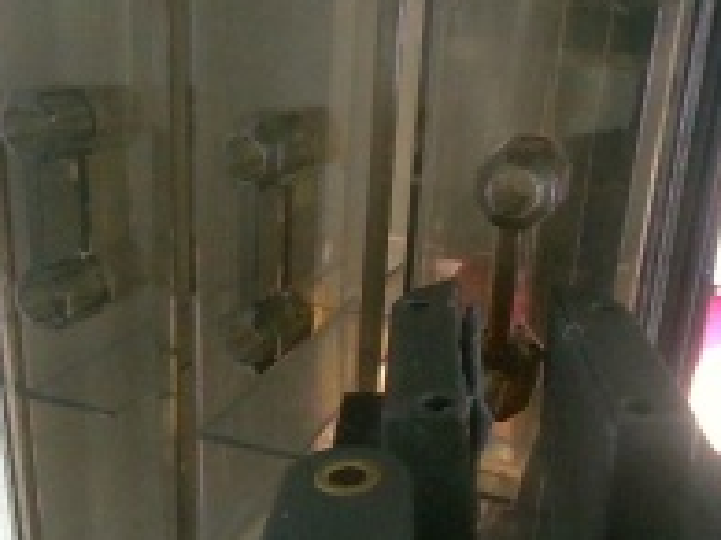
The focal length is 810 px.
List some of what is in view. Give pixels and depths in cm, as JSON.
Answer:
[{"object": "drawer handle", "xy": [512, 260], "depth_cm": 9.3}]

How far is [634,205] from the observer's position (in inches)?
3.47

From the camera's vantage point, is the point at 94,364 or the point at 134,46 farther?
the point at 94,364

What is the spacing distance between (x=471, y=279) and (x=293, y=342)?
0.023m

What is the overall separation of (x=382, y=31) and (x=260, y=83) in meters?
0.015

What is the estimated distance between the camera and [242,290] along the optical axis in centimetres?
10.1

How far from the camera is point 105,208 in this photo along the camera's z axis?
10.4 cm

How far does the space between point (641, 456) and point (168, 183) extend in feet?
0.208

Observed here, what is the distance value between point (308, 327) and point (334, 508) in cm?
3.7

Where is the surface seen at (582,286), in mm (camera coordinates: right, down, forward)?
(26, 2, 93)

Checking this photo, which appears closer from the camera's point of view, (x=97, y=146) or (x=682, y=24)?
(x=682, y=24)

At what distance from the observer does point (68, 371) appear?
0.396 feet

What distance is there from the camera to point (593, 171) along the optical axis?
0.088 m

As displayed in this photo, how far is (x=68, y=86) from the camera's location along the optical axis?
101 millimetres

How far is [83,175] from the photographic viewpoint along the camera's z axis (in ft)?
0.338

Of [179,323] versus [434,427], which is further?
[179,323]

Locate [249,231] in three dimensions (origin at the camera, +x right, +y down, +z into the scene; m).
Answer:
(-0.013, -0.005, 0.099)

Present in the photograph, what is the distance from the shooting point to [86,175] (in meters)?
0.103
